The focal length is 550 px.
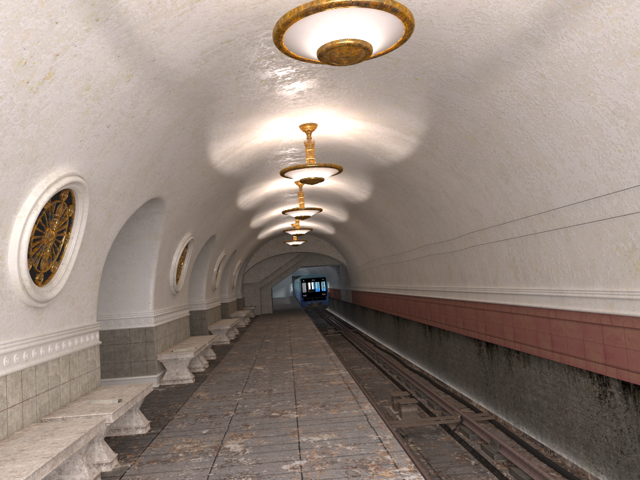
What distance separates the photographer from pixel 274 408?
6.84 meters

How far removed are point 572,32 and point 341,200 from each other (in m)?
11.4

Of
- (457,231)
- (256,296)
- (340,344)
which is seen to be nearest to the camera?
(457,231)

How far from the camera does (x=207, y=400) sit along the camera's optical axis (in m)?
7.63

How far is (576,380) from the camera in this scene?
6.83 meters

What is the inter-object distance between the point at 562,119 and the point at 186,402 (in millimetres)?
5801

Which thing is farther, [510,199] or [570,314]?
[510,199]

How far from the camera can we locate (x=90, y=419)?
462 cm

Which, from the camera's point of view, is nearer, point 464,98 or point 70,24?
point 70,24

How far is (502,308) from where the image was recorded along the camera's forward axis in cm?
876

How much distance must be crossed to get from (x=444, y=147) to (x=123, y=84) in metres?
4.80

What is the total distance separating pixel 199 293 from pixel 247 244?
265 inches

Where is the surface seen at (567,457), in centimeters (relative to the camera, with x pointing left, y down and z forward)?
(-321, 282, 719)

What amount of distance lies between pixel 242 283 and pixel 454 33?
23.7 meters

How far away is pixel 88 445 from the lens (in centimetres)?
448

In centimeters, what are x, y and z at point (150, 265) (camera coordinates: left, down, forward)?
(277, 42, 907)

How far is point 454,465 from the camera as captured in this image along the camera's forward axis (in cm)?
767

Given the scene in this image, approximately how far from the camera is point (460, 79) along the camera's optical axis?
238 inches

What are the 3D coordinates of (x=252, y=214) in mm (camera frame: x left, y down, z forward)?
(1980, -746, 16333)

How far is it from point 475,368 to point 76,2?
9248 mm

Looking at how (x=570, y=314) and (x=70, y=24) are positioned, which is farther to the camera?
(x=570, y=314)

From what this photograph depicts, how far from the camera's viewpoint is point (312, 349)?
12537mm

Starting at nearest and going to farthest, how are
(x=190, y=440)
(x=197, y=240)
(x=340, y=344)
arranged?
1. (x=190, y=440)
2. (x=197, y=240)
3. (x=340, y=344)
